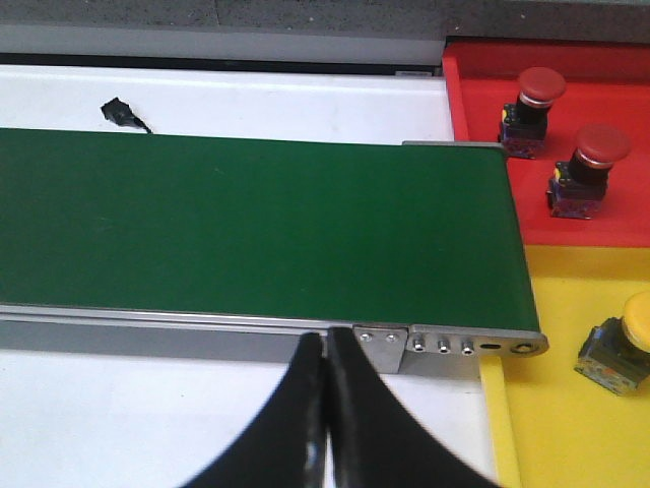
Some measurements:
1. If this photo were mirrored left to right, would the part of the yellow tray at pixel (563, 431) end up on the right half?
no
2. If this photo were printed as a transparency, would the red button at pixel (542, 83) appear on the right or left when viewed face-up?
right
